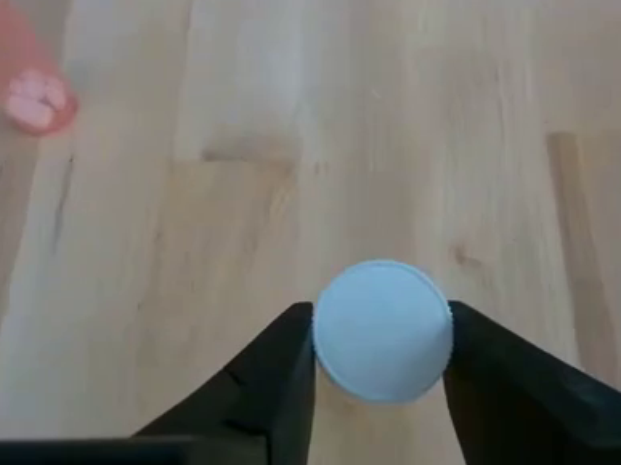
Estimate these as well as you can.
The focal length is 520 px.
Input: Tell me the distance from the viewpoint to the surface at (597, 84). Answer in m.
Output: 0.190 meters
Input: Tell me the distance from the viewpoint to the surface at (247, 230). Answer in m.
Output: 0.173 meters
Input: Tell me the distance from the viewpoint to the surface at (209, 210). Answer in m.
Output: 0.176 meters
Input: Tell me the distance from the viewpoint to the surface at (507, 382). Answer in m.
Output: 0.075 meters
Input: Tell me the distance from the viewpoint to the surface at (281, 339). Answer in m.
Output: 0.086 meters
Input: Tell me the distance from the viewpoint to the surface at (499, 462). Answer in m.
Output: 0.078 meters
